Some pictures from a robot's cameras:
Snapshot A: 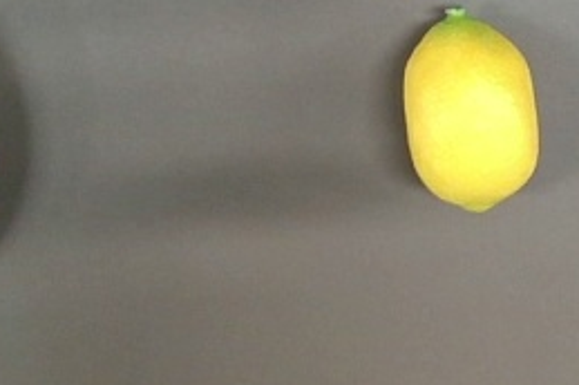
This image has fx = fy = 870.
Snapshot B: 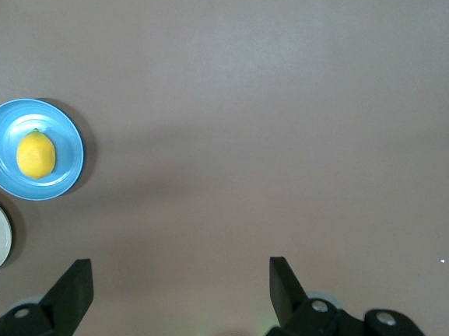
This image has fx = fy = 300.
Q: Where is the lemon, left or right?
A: Left.
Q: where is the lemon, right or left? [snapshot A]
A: Right.
